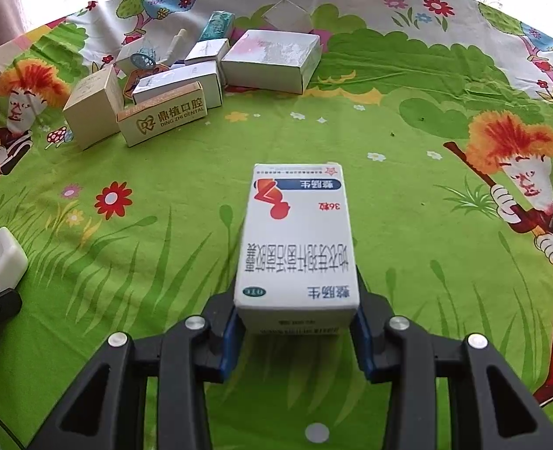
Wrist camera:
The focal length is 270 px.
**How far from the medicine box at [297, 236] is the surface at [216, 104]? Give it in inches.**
7.5 in

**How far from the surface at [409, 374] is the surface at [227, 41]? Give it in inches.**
12.4 in

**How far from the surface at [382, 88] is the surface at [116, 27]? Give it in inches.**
16.4 in

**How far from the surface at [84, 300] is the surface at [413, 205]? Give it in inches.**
8.2 in

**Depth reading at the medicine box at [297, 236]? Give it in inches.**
3.8 in

